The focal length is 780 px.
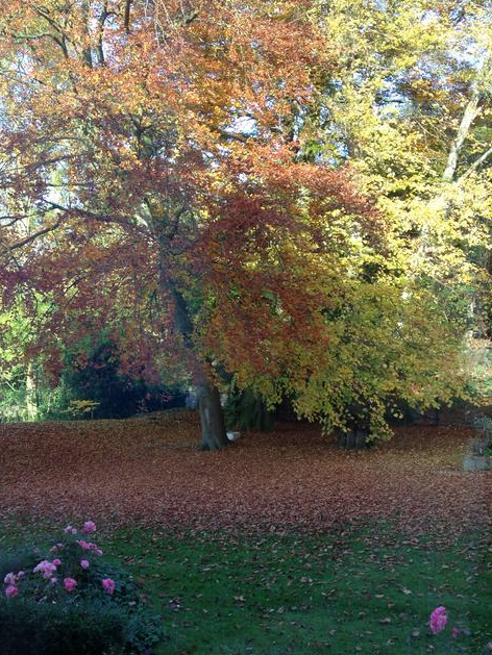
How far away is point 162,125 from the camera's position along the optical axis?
39.7 feet

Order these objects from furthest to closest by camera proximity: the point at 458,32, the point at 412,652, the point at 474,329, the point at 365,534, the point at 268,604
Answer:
the point at 474,329, the point at 458,32, the point at 365,534, the point at 268,604, the point at 412,652

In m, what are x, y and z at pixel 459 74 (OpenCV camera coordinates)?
(4.96, -5.89, 18.62)

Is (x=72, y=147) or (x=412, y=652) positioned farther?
(x=72, y=147)

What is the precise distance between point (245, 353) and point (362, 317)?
335 cm

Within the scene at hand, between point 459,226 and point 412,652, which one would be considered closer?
point 412,652

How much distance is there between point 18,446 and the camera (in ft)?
51.5

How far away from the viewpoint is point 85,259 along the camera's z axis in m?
11.3

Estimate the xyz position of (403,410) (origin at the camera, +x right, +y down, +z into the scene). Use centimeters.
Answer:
(430, 227, 2141)

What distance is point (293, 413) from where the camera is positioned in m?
20.6

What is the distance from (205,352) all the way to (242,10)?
659 centimetres

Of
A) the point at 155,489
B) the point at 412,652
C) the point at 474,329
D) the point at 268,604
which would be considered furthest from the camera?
the point at 474,329

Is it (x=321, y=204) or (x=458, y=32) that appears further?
(x=458, y=32)

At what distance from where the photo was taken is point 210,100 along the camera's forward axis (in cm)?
1343

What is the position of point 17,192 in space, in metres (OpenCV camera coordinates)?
(-3.23, -1.91, 11.09)

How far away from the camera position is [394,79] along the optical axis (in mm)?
17944

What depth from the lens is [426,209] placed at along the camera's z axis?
15.4m

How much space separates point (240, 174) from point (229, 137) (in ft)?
9.61

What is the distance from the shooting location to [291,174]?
1206cm

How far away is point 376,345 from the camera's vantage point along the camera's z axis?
552 inches

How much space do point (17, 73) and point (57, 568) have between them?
9709 millimetres

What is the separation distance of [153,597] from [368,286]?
8.88 metres

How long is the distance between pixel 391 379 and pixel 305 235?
3245 millimetres
